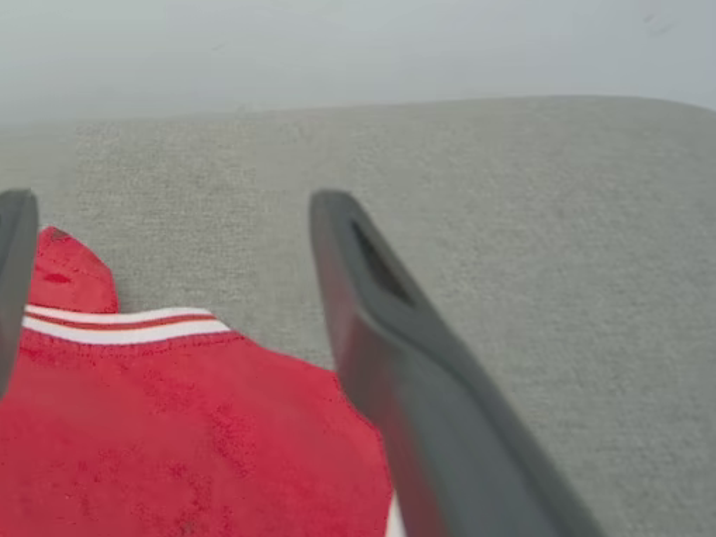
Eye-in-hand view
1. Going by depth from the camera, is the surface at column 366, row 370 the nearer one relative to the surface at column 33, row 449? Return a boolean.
True
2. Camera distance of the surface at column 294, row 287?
~0.32 meters
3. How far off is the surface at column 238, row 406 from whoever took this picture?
~0.25 meters
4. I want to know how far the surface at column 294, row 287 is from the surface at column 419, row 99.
~0.38 meters
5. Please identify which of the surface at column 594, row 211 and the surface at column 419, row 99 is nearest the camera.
The surface at column 594, row 211
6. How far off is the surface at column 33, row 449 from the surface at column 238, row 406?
~0.07 meters
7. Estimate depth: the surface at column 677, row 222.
~0.38 meters
